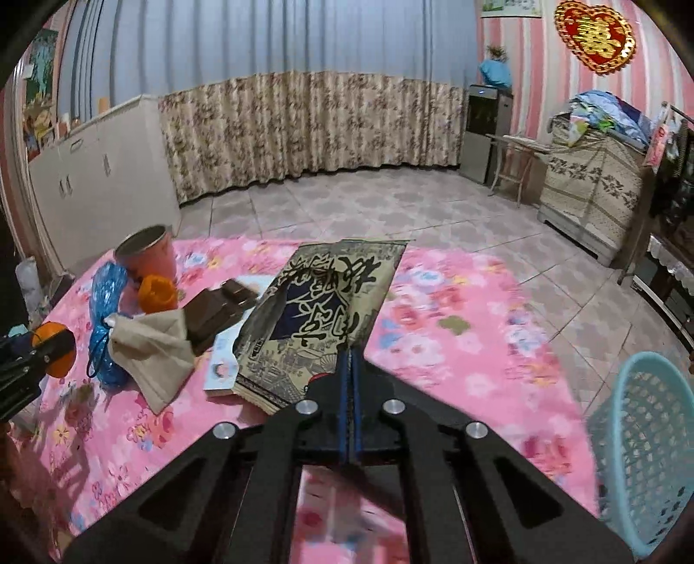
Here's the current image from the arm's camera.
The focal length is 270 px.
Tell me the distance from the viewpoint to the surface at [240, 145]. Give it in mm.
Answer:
1772 mm, roughly.
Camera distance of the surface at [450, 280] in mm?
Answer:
Maybe 288 mm.
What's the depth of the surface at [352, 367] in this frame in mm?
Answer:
About 103 mm.
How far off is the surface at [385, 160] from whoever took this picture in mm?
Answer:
2351 mm from the camera.
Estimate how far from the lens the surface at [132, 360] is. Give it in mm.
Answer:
About 157 mm from the camera.
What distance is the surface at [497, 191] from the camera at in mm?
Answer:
2135 mm or so.
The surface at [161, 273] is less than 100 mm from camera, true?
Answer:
No.
